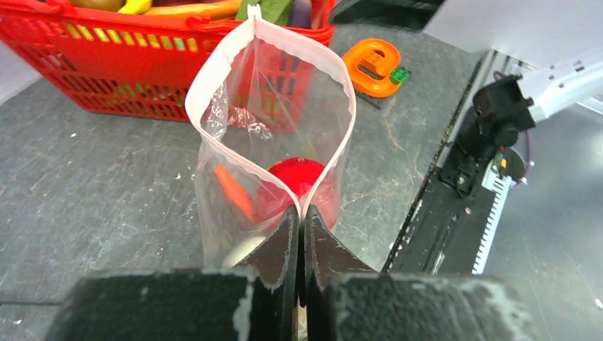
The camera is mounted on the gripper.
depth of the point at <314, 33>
approximately 0.331 m

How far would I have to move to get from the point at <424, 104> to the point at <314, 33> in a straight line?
approximately 0.369 m

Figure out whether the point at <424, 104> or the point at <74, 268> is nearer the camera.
the point at <74, 268>

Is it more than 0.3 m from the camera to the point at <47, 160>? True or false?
true

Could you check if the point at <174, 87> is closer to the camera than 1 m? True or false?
true

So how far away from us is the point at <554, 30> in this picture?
approximately 0.631 m

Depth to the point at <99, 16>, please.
approximately 0.328 m

